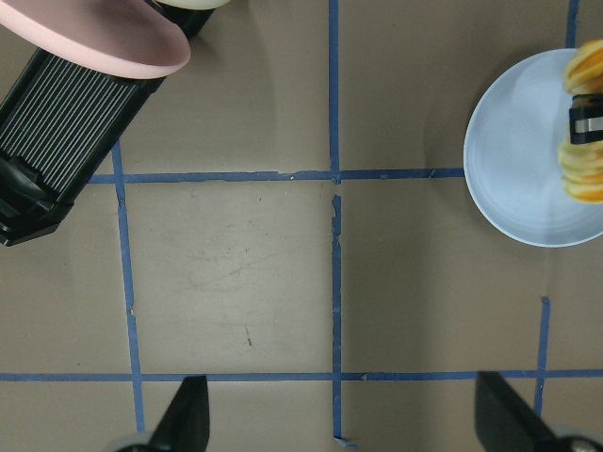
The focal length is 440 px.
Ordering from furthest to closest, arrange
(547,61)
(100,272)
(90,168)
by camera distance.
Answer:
(100,272)
(90,168)
(547,61)

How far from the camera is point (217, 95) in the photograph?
18.47 inches

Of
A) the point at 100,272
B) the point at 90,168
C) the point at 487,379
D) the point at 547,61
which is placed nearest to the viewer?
the point at 487,379

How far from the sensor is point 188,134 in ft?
1.57

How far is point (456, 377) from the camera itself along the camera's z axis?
0.53m

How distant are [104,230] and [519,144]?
1.538ft

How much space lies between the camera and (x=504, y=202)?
1.579 ft

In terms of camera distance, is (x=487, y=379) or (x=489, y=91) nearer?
(x=487, y=379)

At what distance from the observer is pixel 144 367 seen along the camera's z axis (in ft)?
1.76

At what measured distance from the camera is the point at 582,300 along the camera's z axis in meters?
0.51

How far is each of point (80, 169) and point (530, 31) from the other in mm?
492

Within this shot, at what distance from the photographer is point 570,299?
0.51m

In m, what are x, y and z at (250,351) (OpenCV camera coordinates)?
(-0.071, 0.153, 0.529)

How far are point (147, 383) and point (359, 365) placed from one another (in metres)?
0.26

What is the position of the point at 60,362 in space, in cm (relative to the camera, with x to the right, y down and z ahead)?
(-30.4, 16.8, 53.7)

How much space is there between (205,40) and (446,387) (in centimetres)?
48.1

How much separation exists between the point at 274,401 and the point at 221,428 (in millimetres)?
77

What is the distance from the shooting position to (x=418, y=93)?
0.47m

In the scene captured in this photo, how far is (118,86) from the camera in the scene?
1.498 ft

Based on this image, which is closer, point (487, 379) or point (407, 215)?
point (487, 379)

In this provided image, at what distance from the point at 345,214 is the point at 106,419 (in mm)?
396

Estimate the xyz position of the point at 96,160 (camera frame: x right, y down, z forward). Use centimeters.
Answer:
(-23.0, -7.0, 47.6)
